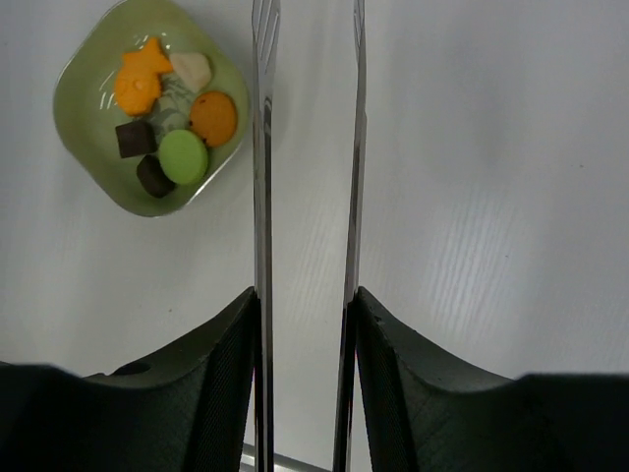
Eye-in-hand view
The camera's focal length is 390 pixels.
[request] Is the spot at pixel <381, 236> further back in the scene than the spot at pixel <442, 356>?
A: No
B: Yes
[reply] B
[request] Which lies at the greater depth: the spot at pixel <105, 331> or the spot at pixel <437, 257>?
A: the spot at pixel <105, 331>
B: the spot at pixel <437, 257>
[reply] A
[request] What distance separates the spot at pixel <184, 49> from the camera?
A: 301 mm
B: 194 mm
C: 125 mm
D: 80 mm
[reply] A
[request] What's the camera's distance to the spot at pixel <387, 138>?
A: 533 mm
B: 297 mm
[reply] B
[request] From the camera, how far is the spot at pixel <535, 86>?
A: 277 mm
B: 189 mm
[reply] A
